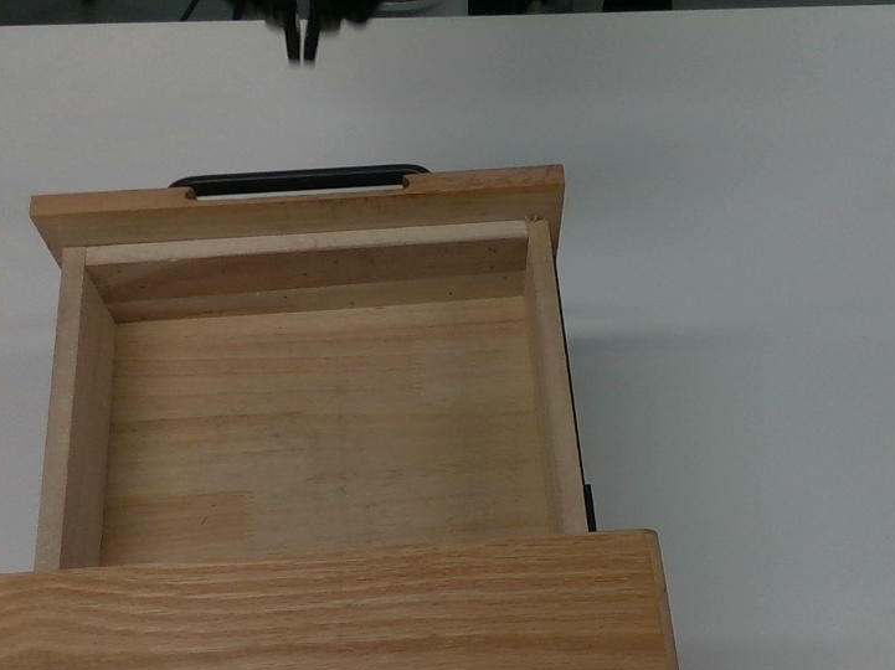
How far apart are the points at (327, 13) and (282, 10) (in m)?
0.026
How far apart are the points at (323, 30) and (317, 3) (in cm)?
3.5
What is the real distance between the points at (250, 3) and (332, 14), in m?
0.048
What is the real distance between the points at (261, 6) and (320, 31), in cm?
3.9
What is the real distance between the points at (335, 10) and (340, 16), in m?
0.007
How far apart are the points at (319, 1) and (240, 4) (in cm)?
4.9
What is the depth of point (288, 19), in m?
0.661
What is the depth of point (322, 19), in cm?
66.0
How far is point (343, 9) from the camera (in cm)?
65.6
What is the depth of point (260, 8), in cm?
66.0
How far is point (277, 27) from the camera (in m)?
0.676
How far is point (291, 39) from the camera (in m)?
0.680
